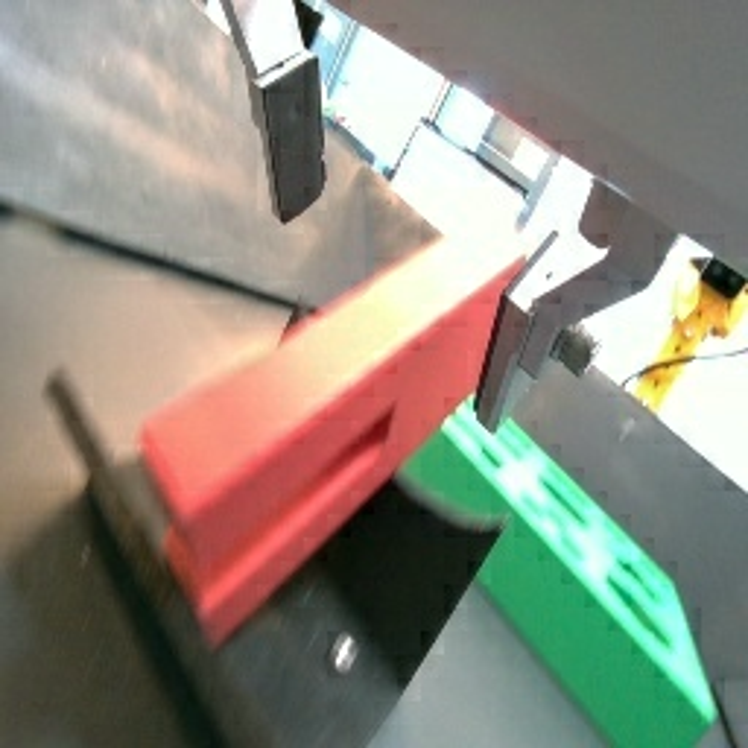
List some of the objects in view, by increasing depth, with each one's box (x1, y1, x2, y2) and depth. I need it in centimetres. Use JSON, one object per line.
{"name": "red plastic block", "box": [140, 243, 520, 646], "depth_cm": 11.2}
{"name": "black metal bracket", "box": [50, 377, 500, 748], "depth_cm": 17.0}
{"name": "green plastic block", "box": [400, 400, 716, 748], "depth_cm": 27.2}

